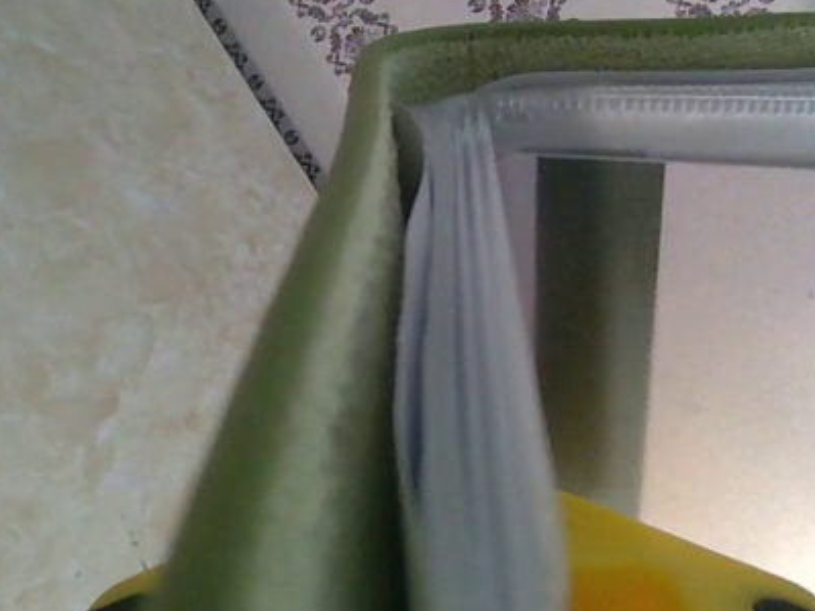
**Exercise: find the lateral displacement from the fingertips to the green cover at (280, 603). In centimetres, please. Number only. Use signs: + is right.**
-1.3

